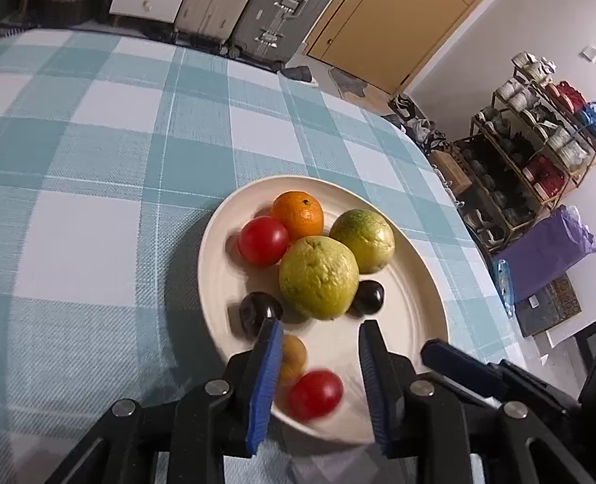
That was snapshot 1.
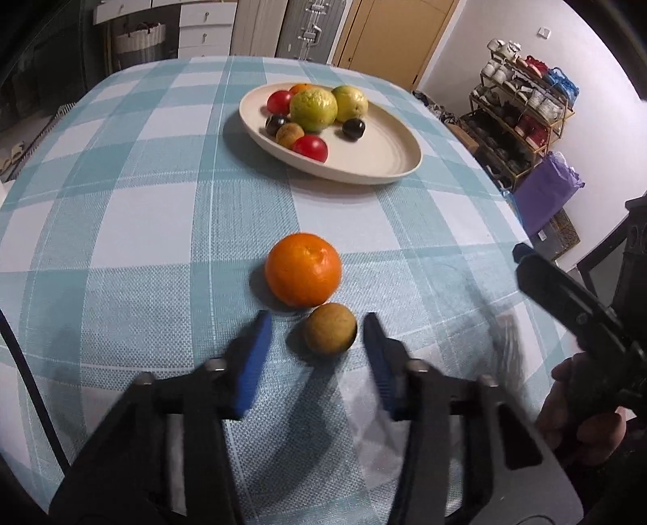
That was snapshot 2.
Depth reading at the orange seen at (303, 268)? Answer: about 4.8in
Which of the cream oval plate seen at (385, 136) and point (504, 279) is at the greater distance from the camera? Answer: the cream oval plate seen at (385, 136)
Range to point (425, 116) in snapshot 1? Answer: about 84.1in
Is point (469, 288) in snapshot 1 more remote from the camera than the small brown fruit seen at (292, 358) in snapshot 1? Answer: yes
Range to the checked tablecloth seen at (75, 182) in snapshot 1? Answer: about 6.8in
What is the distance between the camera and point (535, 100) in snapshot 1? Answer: about 46.3in
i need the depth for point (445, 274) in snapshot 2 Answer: about 7.3in
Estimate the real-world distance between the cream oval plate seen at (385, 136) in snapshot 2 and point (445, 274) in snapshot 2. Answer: about 7.3in
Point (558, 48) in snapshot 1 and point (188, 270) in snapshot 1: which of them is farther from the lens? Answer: point (558, 48) in snapshot 1
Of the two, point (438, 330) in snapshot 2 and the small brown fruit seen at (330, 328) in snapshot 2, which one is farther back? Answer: point (438, 330) in snapshot 2
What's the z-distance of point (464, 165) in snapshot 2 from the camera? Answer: about 12.9in
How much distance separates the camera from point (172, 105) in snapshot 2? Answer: about 9.0in
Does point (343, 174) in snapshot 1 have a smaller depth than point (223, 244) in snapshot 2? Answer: no
